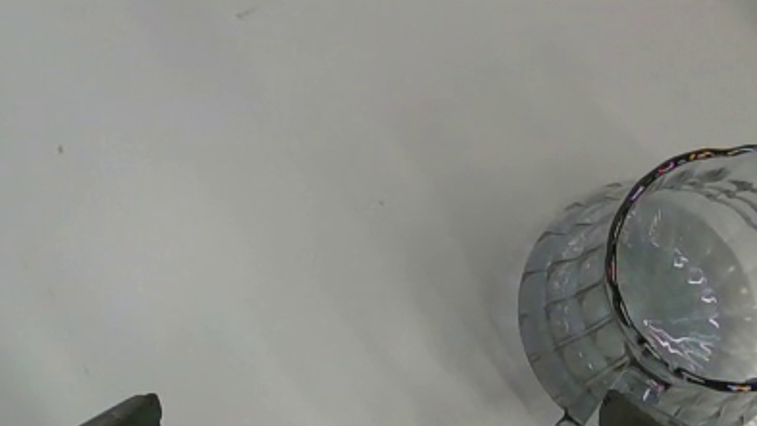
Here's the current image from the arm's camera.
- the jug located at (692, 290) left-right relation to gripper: right
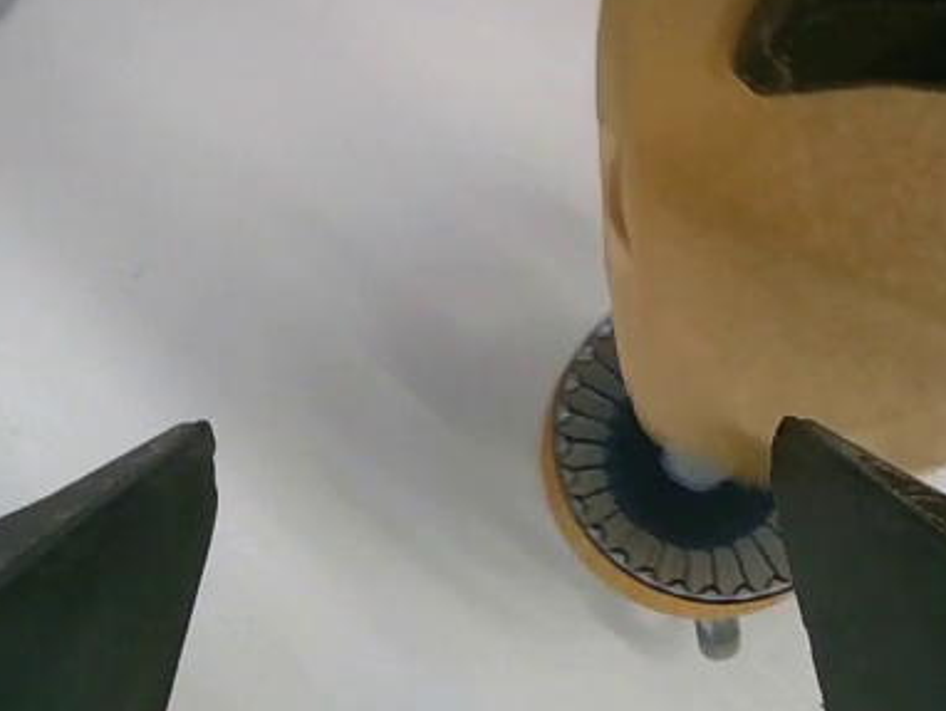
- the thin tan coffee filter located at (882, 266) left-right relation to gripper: right
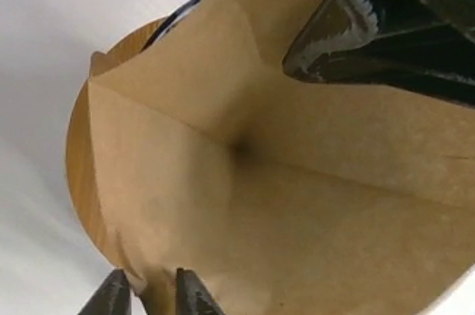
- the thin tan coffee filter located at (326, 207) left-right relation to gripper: right
